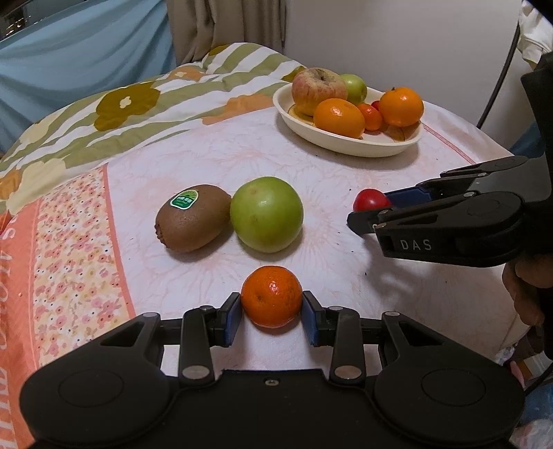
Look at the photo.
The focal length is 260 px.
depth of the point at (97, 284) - 175 millimeters
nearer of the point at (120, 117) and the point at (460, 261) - the point at (460, 261)
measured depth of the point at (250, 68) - 921 millimeters
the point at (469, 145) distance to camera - 306 millimeters
